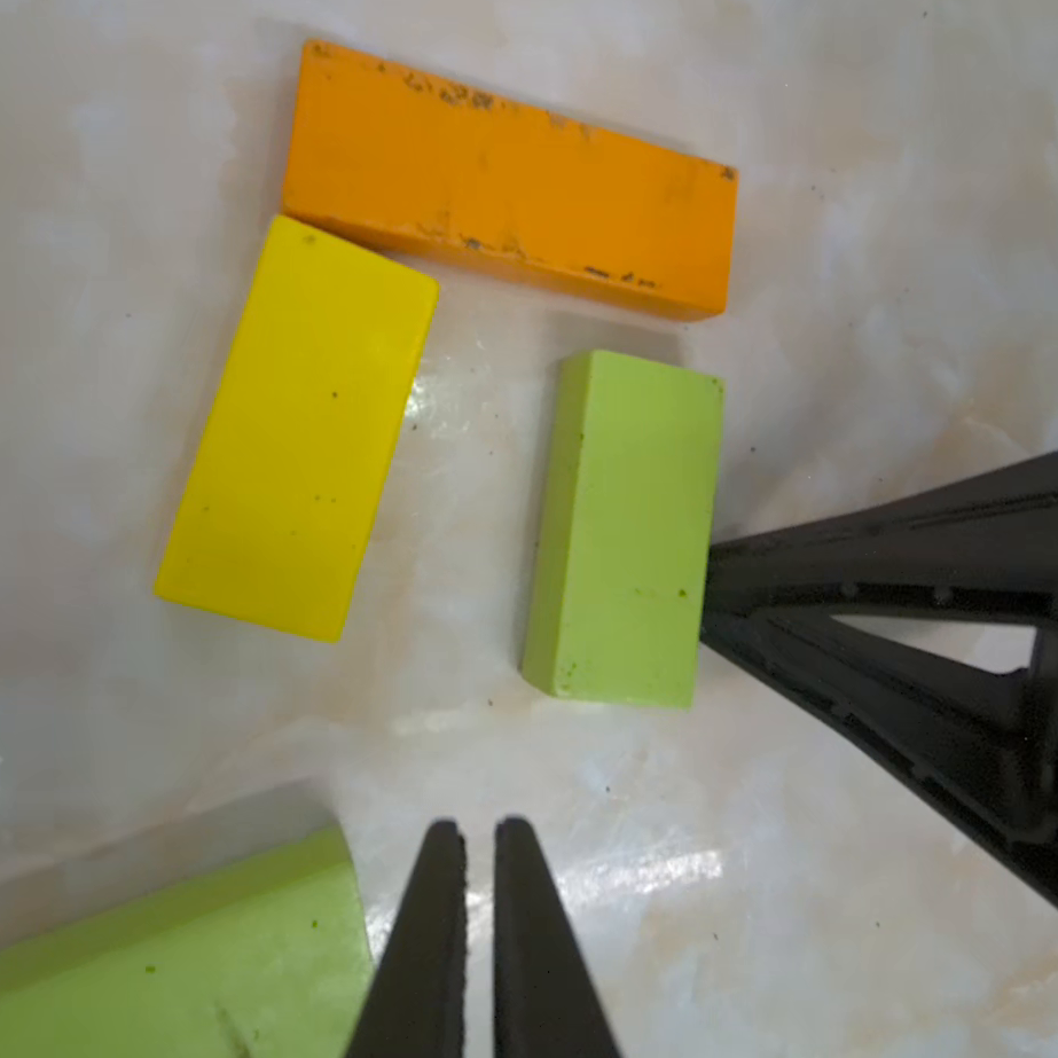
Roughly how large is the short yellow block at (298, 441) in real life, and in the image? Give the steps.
Actual size ≈ 5.9 cm
Edge pixels: (244, 621), (358, 247)
Apparent size = √((358 - 244)² + (621 - 247)²) = 391 px
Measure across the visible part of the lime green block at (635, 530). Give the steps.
Actual size ≈ 3.3 cm
Edge pixels: (539, 519), (710, 540)
Apparent size = √((710 - 539)² + (540 - 519)²) = 172 px
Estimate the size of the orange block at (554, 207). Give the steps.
Actual size ≈ 8.5 cm
Edge pixels: (293, 128), (730, 261)
Apparent size = √((730 - 293)² + (261 - 128)²) = 457 px
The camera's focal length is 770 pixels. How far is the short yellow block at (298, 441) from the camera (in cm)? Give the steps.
Distance = focal length × actual size / apparent size = 770 × 5.9 / 391 = 11.6 cm
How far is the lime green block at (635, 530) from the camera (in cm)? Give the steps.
Distance = focal length × actual size / apparent size = 770 × 3.3 / 172 = 14.8 cm
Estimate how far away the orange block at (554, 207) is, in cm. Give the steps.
Distance = focal length × actual size / apparent size = 770 × 8.5 / 457 = 14.3 cm
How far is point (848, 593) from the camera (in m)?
0.135
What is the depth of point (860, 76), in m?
0.182
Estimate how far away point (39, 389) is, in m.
0.126
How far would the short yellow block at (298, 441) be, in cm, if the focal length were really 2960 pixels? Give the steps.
Distance = focal length × actual size / apparent size = 2960 × 5.9 / 391 = 44.7 cm
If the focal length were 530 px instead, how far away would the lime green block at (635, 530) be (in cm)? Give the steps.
Distance = focal length × actual size / apparent size = 530 × 3.3 / 172 = 10.2 cm
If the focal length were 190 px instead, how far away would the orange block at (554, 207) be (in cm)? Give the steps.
Distance = focal length × actual size / apparent size = 190 × 8.5 / 457 = 3.5 cm
